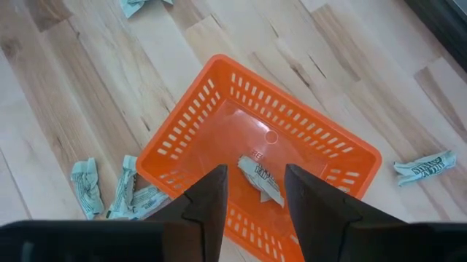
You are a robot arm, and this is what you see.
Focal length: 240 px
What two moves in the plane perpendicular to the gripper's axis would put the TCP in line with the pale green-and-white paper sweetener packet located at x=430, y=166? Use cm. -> Right by 17.0 centimetres, then down by 5.0 centimetres
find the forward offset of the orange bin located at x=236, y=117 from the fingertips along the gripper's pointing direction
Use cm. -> 13.2 centimetres
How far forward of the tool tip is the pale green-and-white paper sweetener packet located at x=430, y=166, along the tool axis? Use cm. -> 9.7 centimetres
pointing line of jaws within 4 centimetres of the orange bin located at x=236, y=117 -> Yes
